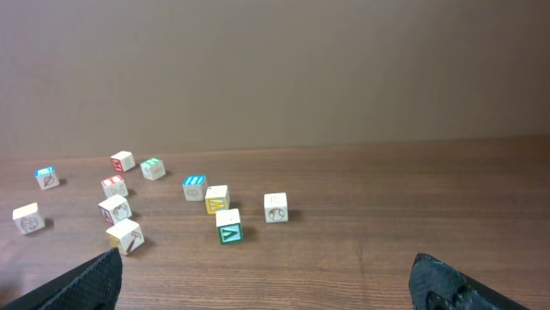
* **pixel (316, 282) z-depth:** 31.0 centimeters
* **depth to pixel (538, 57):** 52.9 centimeters
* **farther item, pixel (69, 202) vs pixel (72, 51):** pixel (72, 51)
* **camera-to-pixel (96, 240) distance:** 40.0 centimeters
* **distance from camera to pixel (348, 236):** 37.1 centimeters
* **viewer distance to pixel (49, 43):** 56.5 centimeters
